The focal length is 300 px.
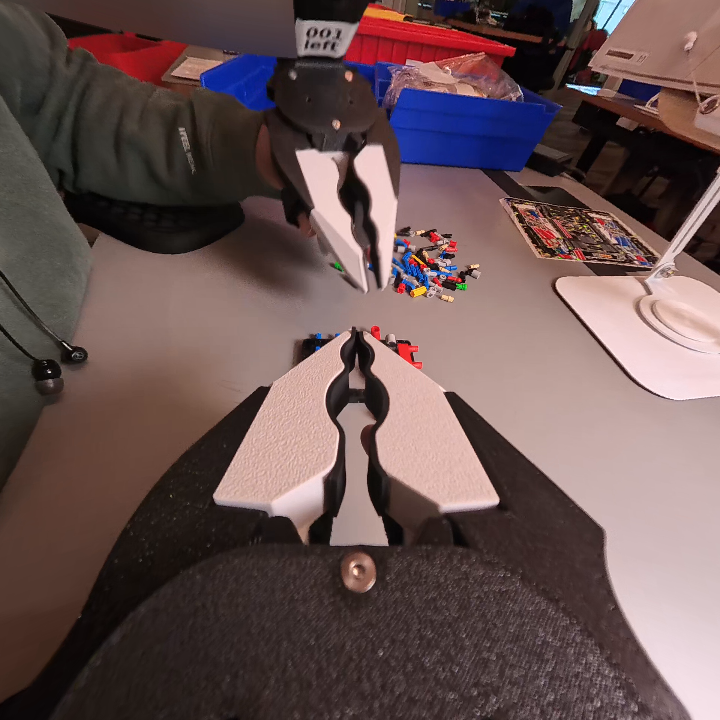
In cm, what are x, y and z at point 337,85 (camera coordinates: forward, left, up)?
(21.0, 1.6, 19.1)

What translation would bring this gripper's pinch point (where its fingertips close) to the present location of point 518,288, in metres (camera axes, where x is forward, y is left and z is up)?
(0.184, -0.177, 0.066)

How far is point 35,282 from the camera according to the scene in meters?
0.20

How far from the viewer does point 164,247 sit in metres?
0.30

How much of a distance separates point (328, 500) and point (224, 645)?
0.03 m

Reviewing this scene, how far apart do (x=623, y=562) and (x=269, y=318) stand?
0.29 meters

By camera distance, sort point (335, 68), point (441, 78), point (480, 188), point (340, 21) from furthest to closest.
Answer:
point (441, 78) → point (480, 188) → point (335, 68) → point (340, 21)

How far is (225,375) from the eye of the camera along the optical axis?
8.77 inches

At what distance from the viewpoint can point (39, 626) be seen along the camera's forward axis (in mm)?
131

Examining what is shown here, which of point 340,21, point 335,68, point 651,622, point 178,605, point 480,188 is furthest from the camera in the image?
point 480,188

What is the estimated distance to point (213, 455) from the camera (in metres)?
0.07

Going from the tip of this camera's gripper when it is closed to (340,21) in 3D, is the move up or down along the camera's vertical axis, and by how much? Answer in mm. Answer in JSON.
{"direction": "up", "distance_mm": 185}

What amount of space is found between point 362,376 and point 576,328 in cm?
23.1

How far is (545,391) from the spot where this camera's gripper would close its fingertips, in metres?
0.18

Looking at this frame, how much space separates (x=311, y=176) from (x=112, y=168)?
23.3cm

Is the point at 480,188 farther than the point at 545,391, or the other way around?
the point at 480,188

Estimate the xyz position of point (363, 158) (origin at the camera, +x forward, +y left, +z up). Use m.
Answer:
(0.213, -0.002, 0.142)

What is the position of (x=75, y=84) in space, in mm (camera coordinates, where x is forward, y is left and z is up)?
(269, 253, 245)

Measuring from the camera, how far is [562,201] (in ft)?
1.68

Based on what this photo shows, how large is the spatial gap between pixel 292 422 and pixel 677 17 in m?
0.50

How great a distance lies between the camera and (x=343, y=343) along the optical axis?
0.391ft

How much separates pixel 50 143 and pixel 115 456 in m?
0.31

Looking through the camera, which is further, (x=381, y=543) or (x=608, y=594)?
(x=381, y=543)

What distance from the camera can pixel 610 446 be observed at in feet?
0.73

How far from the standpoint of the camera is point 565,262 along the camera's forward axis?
38.5cm

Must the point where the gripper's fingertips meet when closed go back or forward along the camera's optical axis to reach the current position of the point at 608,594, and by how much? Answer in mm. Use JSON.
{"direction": "back", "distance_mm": 102}

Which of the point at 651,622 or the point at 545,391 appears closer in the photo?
the point at 651,622
